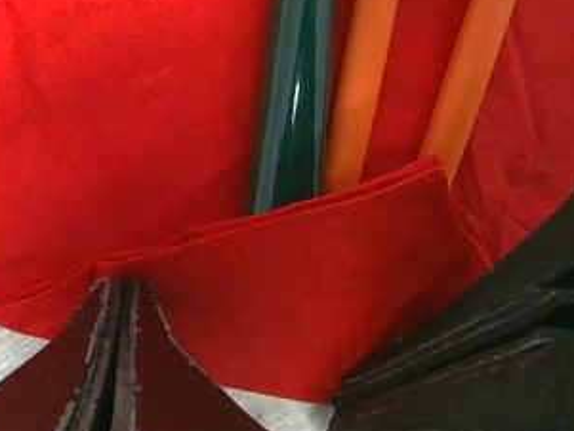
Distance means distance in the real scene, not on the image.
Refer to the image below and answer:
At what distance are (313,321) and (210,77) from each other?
0.175 feet

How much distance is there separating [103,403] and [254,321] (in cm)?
7.1

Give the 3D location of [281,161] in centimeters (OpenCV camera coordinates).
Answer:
(-0.1, -1.1, 15.1)

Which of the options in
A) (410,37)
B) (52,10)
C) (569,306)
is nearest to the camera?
(569,306)

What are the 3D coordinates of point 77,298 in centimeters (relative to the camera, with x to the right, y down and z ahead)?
(-4.2, 1.7, 14.7)

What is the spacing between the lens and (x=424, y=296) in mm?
157

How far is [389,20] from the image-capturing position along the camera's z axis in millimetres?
154

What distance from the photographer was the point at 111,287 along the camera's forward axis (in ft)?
0.441

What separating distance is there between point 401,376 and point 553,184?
0.191 feet

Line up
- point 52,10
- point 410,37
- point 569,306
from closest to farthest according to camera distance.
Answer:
point 569,306 < point 52,10 < point 410,37

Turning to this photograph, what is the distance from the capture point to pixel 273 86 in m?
0.149

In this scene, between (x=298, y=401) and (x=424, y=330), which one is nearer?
(x=424, y=330)

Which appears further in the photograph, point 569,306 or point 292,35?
point 292,35

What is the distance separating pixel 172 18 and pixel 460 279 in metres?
0.077

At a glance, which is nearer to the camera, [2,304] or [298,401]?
[2,304]

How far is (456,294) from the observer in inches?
6.24

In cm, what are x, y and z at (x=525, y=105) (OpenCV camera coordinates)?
(5.0, -2.3, 16.9)

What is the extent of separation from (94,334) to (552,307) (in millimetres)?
66

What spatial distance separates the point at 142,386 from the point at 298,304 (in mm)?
67

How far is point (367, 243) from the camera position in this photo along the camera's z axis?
14.8cm

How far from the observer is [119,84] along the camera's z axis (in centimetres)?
14.4

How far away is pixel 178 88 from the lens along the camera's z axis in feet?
0.487

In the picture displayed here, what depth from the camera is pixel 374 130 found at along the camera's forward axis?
162 millimetres
